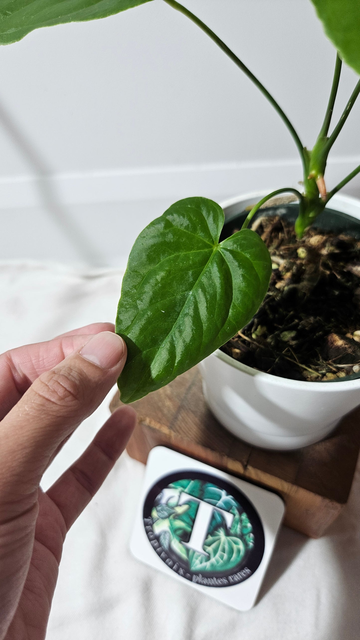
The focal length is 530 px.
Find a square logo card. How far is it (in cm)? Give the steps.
Position in the image: (206, 527)
Opposite edges: (146, 473), (262, 578)
Apparent size = sqrt((262 - 146)^2 + (578 - 473)^2) = 156 px
True size: about 10.2 cm
Distance from the camera = focal length * true size / apparent size = 530 * 10.2 / 156 = 34.7 cm
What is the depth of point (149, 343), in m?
0.213
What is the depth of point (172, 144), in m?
0.412
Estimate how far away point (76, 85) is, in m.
0.371
